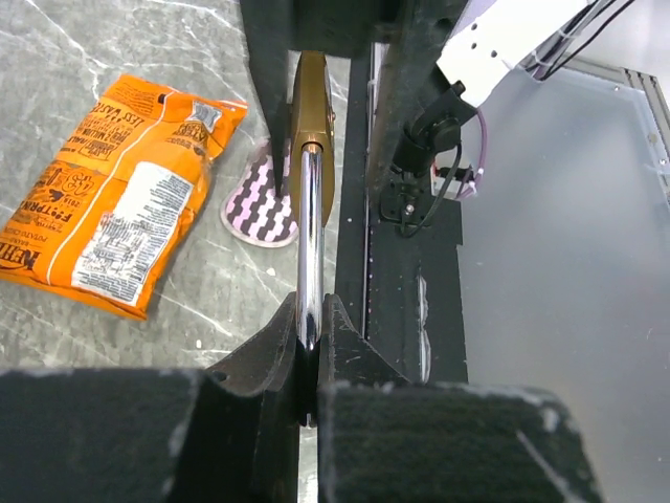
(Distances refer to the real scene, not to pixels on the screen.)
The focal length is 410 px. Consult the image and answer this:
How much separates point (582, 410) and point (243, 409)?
0.547 meters

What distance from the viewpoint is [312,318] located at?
111 mm

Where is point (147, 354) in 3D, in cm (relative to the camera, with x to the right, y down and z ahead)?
(-17.9, 9.7, 39.2)

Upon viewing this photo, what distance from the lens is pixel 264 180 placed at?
47.8cm

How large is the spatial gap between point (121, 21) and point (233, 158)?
0.865 ft

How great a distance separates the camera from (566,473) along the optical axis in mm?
30

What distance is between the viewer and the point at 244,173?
1.589 ft

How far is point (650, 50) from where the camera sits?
2.540 ft

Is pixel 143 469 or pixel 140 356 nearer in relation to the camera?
pixel 143 469

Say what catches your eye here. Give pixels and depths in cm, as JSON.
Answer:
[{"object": "steel shackle", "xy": [310, 252], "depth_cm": 11.8}]

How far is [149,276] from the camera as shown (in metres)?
0.390

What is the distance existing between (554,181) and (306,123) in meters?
0.592

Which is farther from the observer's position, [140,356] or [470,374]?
[470,374]

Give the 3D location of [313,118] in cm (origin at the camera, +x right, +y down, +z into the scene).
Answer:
(-0.7, -4.4, 13.5)

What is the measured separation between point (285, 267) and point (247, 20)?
0.332m

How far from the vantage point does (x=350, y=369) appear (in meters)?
0.081

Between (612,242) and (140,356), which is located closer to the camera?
(140,356)

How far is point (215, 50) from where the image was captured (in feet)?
1.862
